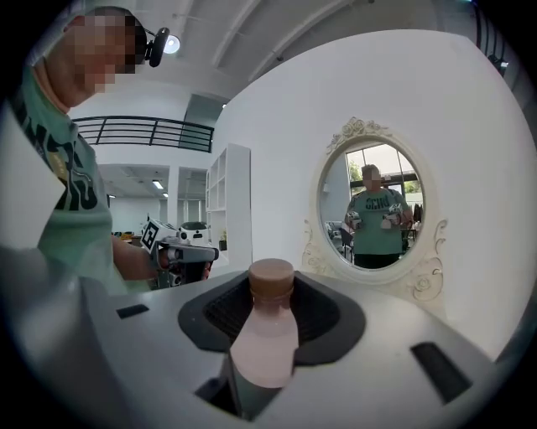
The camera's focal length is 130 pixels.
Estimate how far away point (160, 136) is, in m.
2.512
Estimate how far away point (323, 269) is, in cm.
60.2
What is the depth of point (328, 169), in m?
0.602
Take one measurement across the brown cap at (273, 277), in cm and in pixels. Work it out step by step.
Physical span ~ 3.4 cm
Opposite edges: (249, 280), (294, 275)
Span in the image = sqrt((294 - 249)**2 + (280 - 275)**2) = 45 px
